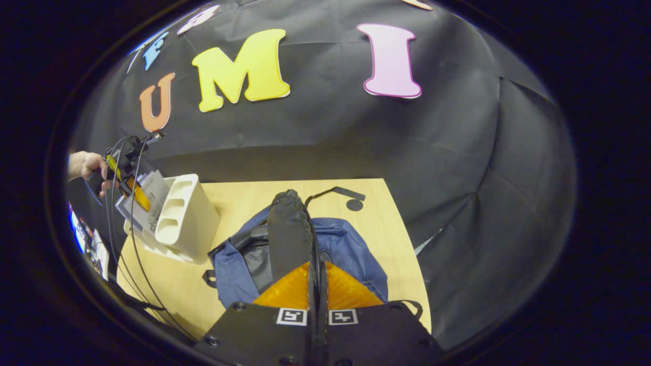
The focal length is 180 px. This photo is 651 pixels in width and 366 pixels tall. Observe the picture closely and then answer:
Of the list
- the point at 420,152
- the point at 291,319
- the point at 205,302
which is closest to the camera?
the point at 291,319

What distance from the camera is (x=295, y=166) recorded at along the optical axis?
66.7cm

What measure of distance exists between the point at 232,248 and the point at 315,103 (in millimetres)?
528

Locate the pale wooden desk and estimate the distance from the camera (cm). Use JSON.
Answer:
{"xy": [228, 198], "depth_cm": 64.4}

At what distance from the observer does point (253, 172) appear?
2.263 feet

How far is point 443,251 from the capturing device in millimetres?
634

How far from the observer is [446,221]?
0.662 m

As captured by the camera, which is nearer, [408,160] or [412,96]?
[412,96]

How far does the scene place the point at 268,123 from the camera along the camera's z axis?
0.543 m

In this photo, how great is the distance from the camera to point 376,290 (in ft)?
0.899

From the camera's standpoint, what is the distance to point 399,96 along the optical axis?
434 millimetres

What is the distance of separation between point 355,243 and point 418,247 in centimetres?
66.0

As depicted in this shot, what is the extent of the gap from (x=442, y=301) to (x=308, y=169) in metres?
0.949

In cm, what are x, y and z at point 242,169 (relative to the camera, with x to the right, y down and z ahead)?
(-34.5, -7.1, 67.7)

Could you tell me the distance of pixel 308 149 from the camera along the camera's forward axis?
604mm

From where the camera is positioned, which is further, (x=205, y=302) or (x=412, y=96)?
(x=412, y=96)

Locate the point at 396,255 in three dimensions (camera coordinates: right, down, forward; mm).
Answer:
(197, 215, 409)

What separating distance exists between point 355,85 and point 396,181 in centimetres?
42.9
